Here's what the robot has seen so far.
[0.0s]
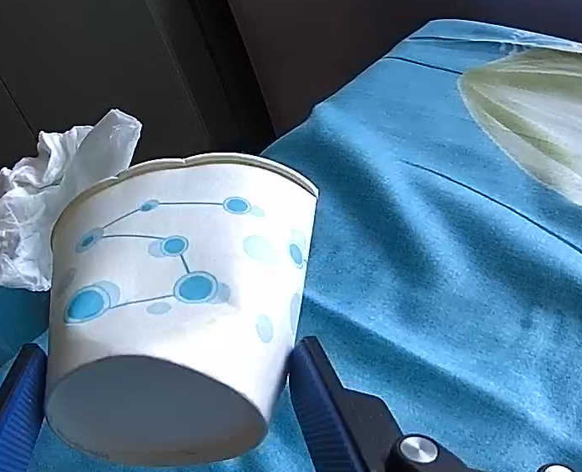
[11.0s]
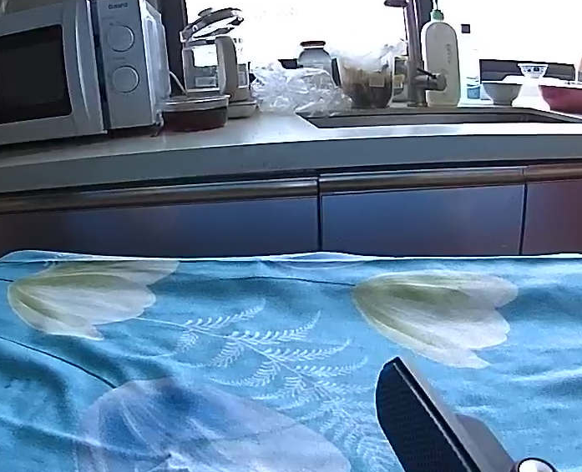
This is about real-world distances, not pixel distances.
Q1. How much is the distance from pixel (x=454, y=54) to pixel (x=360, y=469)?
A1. approx. 1.131 metres

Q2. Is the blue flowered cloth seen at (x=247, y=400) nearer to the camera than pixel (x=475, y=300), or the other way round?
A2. the blue flowered cloth seen at (x=247, y=400)

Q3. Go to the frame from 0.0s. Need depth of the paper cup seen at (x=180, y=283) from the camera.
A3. approx. 0.109 metres

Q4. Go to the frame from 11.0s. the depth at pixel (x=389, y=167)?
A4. approx. 0.721 metres

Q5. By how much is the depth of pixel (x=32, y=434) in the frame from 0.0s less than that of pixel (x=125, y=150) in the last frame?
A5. 0.610 metres

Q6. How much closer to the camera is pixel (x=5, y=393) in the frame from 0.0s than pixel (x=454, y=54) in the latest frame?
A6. 1.071 metres

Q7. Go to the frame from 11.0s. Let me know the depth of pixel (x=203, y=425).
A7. approx. 0.266 metres

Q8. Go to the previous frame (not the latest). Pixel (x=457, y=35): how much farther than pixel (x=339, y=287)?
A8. approx. 0.133 metres

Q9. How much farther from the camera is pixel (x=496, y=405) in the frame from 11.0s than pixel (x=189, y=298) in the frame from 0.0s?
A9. 0.169 metres

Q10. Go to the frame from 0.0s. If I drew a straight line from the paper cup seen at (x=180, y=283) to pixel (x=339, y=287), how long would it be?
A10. approx. 0.113 metres

